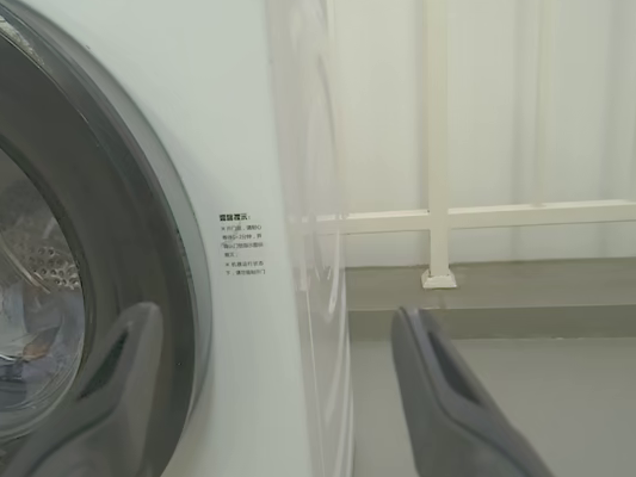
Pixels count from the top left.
Guess how far the white washing machine at (201, 73) is from the lens. (in millimeters) Return JSON.
Answer:
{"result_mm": 354}
How far apart, point to point, are the light blue clothes at (17, 342) and the white railing at (570, 215)? (in millimeters) Return JSON.
Answer:
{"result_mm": 969}
What's the z-distance of the white railing at (570, 215) from the camera? (in millimeters) Return JSON.
Answer:
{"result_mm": 1129}
Which has more distance from the camera: the spot at (563, 66) or the light blue clothes at (17, 342)? Return JSON.
Answer:
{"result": "spot at (563, 66)"}
